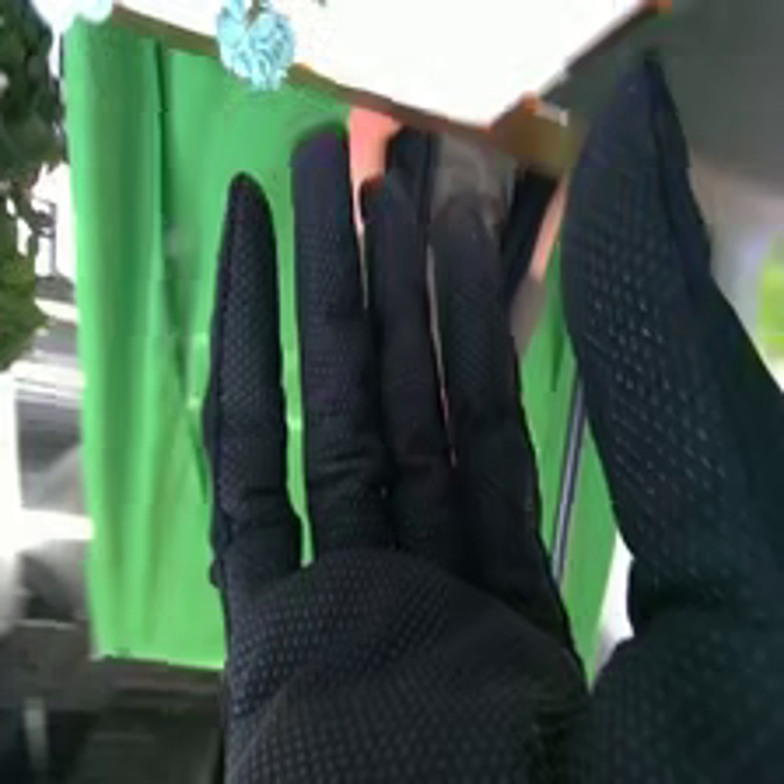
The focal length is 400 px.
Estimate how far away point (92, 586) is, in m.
1.317
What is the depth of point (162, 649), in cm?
140.5
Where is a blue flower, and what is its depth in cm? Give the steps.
Position in the image: (260, 43)
Endpoints: (218, 45), (292, 45)
Apparent span = 292 − 218 = 74 px
Physical span ≈ 4.1 cm
Distance = focal length × physical span / apparent span = 400 × 4.1 / 74 = 22.2 cm
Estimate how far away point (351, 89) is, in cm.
32.5
